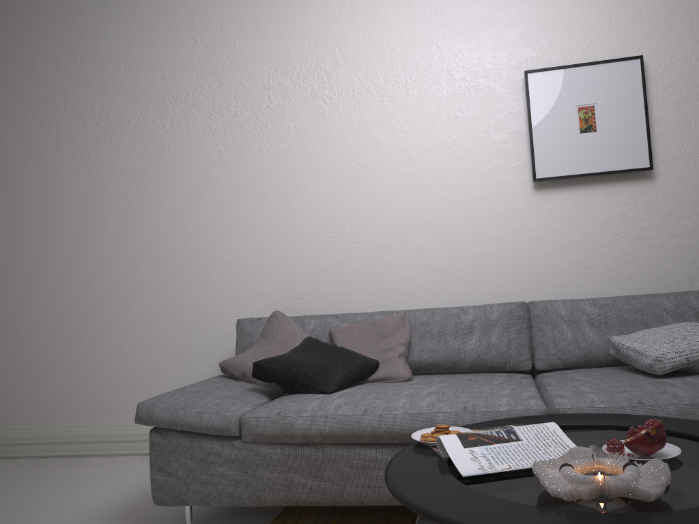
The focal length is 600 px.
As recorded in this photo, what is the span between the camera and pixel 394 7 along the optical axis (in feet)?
10.9

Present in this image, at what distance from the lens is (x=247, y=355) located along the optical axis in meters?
2.82

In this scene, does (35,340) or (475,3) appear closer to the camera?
(475,3)

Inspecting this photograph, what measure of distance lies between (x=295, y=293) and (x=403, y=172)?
2.94 ft

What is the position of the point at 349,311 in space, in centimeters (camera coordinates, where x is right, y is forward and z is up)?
(-13, 332, -27)

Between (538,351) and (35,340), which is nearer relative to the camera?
(538,351)

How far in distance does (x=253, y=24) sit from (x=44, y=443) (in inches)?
109

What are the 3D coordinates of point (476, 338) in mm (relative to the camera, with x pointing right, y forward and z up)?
(478, 2803, -353)

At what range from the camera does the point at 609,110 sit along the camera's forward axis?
9.94ft

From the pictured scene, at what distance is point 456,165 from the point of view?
10.6ft

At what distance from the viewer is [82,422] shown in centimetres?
360

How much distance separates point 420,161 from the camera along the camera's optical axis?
129 inches

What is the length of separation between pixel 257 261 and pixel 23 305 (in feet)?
5.03

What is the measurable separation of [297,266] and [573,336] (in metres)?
1.51

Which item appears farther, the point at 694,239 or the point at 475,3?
the point at 475,3

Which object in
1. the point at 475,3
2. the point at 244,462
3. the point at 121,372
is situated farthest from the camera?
the point at 121,372

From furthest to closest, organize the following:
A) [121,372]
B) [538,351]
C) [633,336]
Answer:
[121,372], [538,351], [633,336]

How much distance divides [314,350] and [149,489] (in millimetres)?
1075

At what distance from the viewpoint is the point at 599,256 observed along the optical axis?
3.08 meters

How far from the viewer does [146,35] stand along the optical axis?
3.59m

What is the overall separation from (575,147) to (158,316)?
249cm

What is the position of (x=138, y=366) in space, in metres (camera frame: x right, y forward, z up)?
(-1.38, 3.55, -0.61)

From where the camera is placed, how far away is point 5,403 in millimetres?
3705
